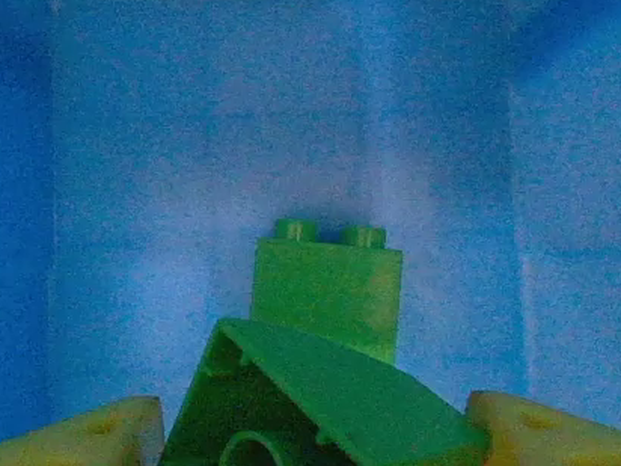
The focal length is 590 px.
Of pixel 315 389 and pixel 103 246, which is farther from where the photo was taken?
pixel 103 246

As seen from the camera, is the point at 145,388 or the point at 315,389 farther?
the point at 145,388

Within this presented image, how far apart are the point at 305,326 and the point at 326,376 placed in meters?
0.043

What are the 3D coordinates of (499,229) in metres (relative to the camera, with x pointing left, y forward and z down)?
(-0.051, 0.158, -0.001)

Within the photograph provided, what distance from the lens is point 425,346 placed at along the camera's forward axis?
15.9 centimetres

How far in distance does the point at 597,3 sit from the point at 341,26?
0.066 m

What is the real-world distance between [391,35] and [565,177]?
0.061 metres

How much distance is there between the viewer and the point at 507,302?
15.8cm

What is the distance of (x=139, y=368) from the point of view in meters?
0.157

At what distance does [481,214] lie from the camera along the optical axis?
159mm

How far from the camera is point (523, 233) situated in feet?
0.510

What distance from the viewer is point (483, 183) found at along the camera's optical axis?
0.159 m

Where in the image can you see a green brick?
(318, 442)

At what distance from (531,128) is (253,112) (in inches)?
2.82

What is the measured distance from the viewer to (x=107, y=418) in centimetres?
8.2

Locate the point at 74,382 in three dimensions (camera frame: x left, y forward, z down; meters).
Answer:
(0.062, 0.156, 0.039)

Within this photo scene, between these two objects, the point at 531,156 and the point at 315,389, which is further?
the point at 531,156

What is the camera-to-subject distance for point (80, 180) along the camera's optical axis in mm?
157
